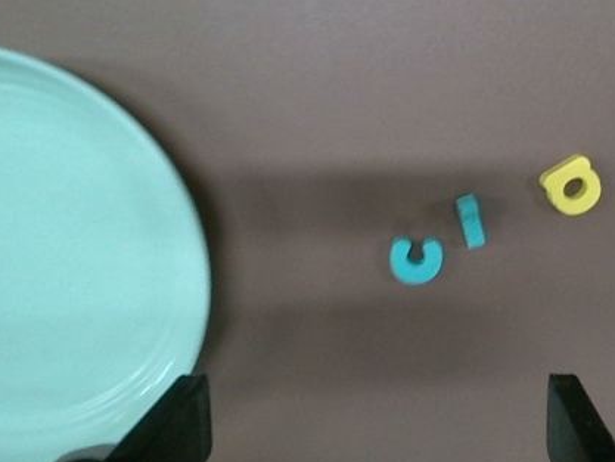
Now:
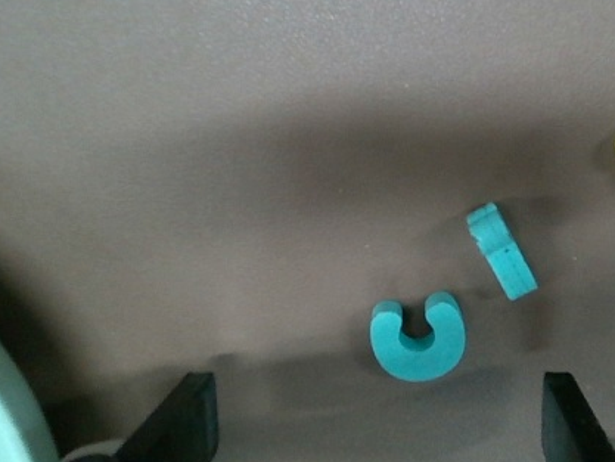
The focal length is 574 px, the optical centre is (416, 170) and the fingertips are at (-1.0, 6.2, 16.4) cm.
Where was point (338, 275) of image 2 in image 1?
[379, 217]
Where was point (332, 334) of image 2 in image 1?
[366, 251]
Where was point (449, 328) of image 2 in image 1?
[433, 257]
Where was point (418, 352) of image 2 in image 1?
[414, 267]
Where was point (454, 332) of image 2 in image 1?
[436, 260]
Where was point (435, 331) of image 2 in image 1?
[426, 257]
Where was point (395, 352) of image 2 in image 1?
[402, 265]
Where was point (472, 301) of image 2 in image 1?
[449, 244]
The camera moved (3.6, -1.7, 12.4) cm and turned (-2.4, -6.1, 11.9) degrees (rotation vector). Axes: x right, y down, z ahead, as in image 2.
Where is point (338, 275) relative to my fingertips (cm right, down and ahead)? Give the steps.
Same point in image 1: (379, 217)
Lens distortion: small
Corrected for the turn = (379, 217) rotated by (2.4, 6.1, -11.9) degrees = (448, 193)
Shift in x = 448 - 338 = 110 px
Pixels from centre = 448 - 416 = 32 px
Depth = (focal length * move right - pixels from centre * move ahead) / shift = (574 * 3.6 - 32 * 12.4) / 110 = (2066.4 - 396.8) / 110 = 1669.6 / 110 = 15.2 cm
Right of the camera = (x - centre x) * depth / focal length = (338 - 416) * 15.2 / 574 = -2.1 cm
Down from the camera = (y - centre y) * depth / focal length = (275 - 170) * 15.2 / 574 = 2.8 cm
From the fingertips = (right, down, depth) - fingertips = (-2.1, 2.8, 15.2) - (-1.0, 6.2, 16.4) = (-1.1, -3.4, -1.2) cm
Would the fingertips close on that exact spot? no
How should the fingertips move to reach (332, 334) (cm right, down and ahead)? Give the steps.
Same point in image 1: (366, 251)
Lens distortion: small
Corrected for the turn = (366, 251) rotated by (2.4, 6.1, -11.9) degrees = (442, 229)
Shift in x = 442 - 332 = 110 px
Pixels from centre = 442 - 416 = 26 px
Depth = (focal length * move right - pixels from centre * move ahead) / shift = (574 * 3.6 - 26 * 12.4) / 110 = (2066.4 - 322.4) / 110 = 1744 / 110 = 15.9 cm
Right of the camera = (x - centre x) * depth / focal length = (332 - 416) * 15.9 / 574 = -2.3 cm
Down from the camera = (y - centre y) * depth / focal length = (334 - 170) * 15.9 / 574 = 4.5 cm
From the fingertips = (right, down, depth) - fingertips = (-2.3, 4.5, 15.9) - (-1.0, 6.2, 16.4) = (-1.3, -1.7, -0.5) cm
Would the fingertips close on that exact spot? maybe
